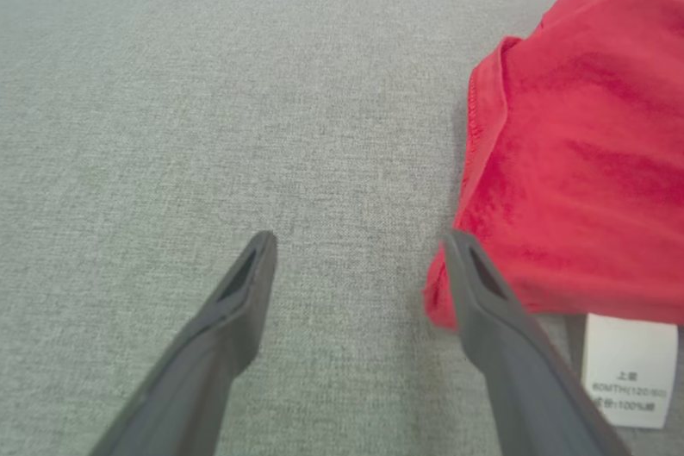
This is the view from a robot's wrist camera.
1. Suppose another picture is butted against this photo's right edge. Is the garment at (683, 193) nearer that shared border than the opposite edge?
yes
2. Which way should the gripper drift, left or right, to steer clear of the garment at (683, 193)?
left
